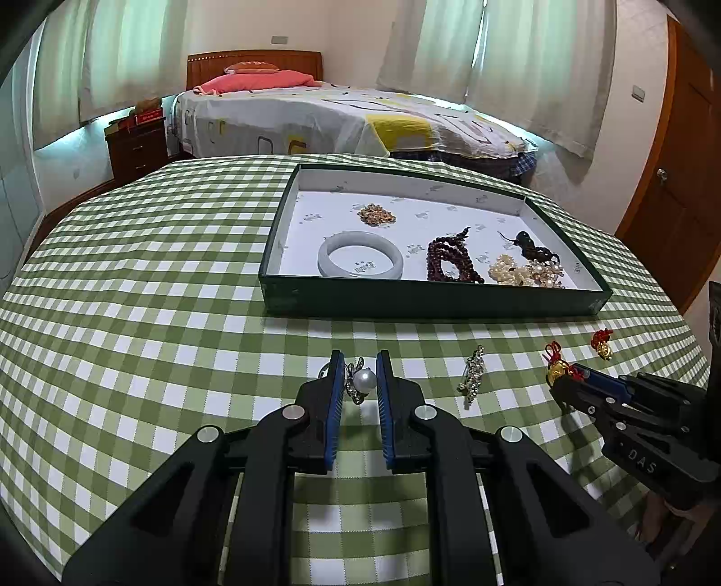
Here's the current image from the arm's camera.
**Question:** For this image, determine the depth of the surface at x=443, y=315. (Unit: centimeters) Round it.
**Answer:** About 19 cm from the camera.

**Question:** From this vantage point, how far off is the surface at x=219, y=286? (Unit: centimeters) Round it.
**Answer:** The camera is 19 cm from the surface at x=219, y=286.

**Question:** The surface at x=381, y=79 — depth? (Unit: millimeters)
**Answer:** Roughly 1763 mm.

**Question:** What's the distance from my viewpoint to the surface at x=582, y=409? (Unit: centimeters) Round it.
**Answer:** Its depth is about 12 cm.

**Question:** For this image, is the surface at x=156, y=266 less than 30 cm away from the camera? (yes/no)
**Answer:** Yes.

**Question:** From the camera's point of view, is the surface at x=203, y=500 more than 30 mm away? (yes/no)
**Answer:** Yes.

